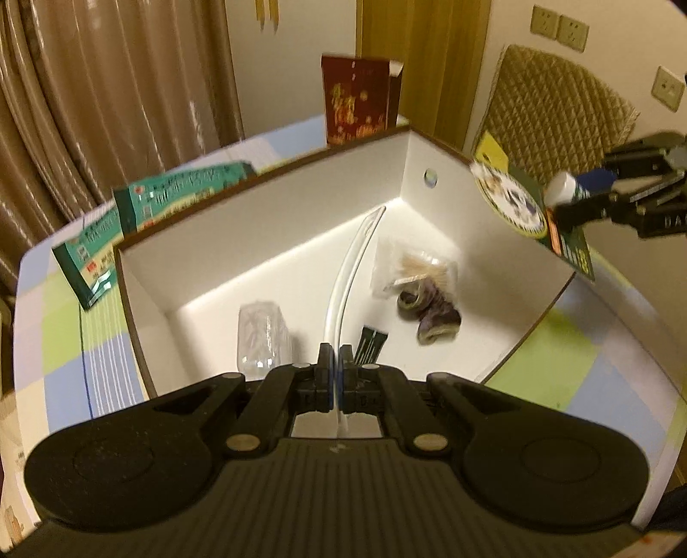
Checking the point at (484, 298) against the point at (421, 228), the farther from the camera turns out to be the point at (421, 228).
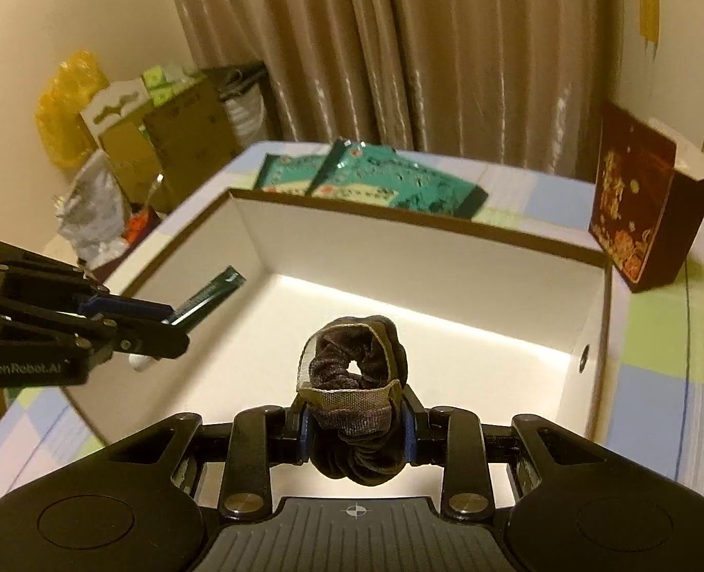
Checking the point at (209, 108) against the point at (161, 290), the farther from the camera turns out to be the point at (209, 108).
